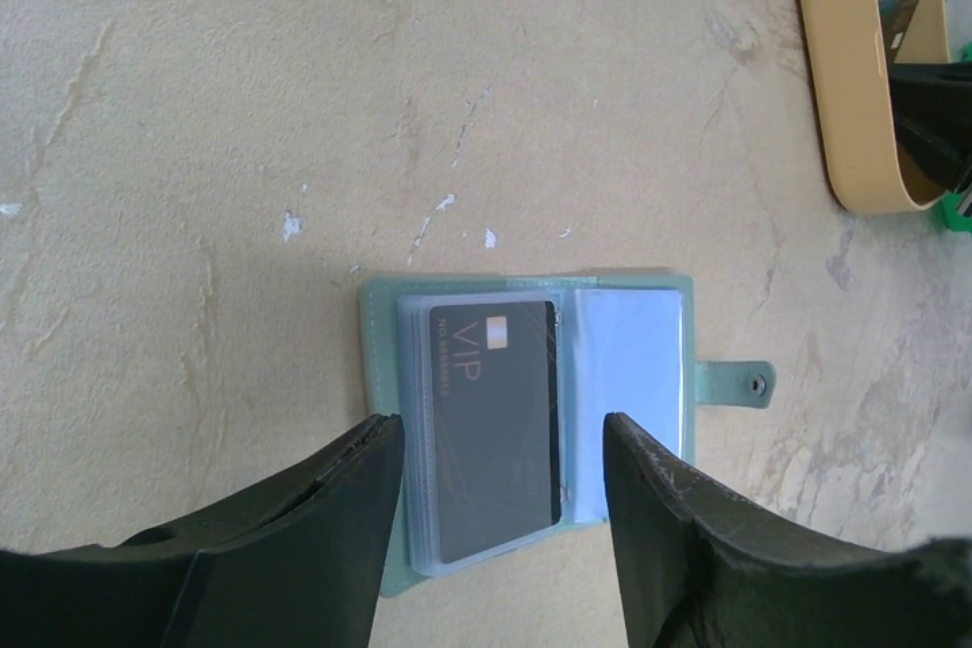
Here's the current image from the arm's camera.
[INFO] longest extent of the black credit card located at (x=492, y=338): 84mm
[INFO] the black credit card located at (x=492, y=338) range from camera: 201mm
